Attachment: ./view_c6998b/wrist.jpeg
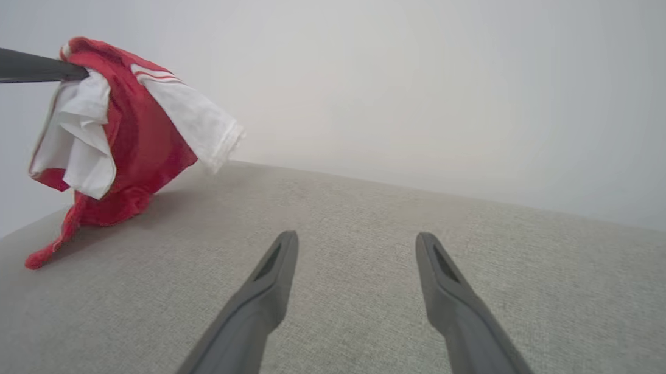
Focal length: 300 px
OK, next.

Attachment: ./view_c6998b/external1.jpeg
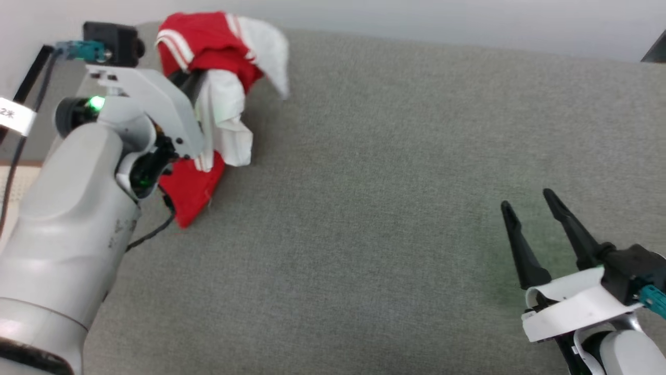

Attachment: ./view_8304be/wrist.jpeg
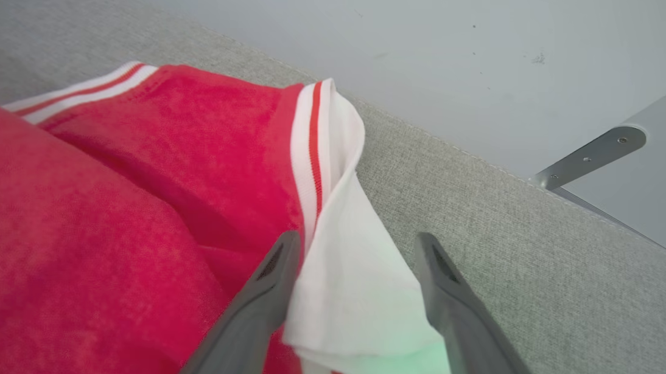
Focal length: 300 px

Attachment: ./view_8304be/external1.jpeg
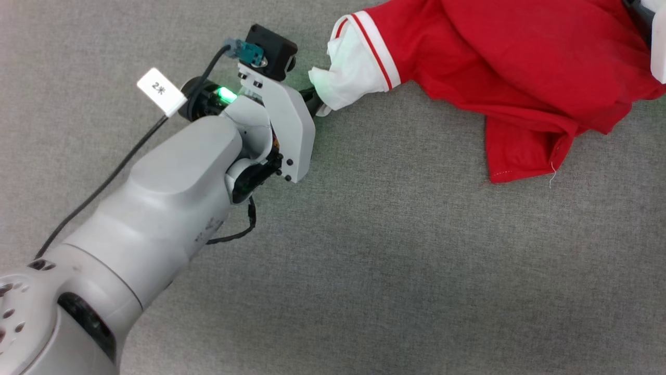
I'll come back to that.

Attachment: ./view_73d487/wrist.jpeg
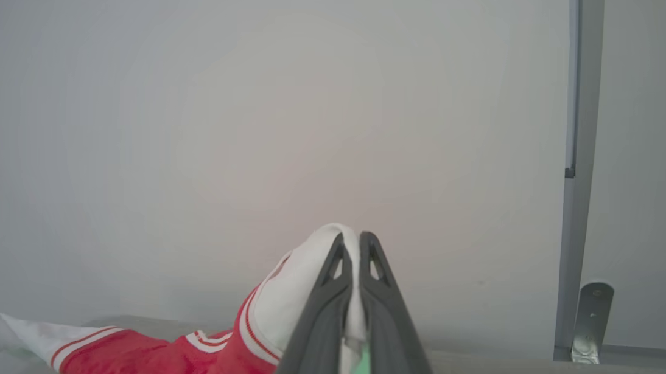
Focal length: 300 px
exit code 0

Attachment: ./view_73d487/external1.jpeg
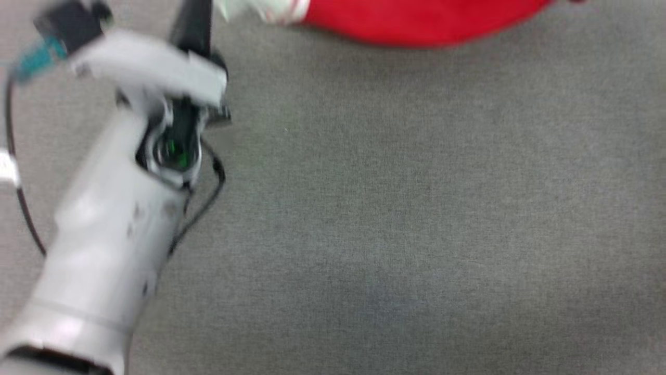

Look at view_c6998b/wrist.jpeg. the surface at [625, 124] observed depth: 38.1 cm
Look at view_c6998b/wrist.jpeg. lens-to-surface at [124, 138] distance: 34.3 cm
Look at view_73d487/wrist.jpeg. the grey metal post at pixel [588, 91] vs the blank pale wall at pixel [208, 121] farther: the blank pale wall
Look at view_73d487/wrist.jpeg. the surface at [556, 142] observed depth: 33.0 cm
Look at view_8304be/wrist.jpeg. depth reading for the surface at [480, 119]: 33.9 cm
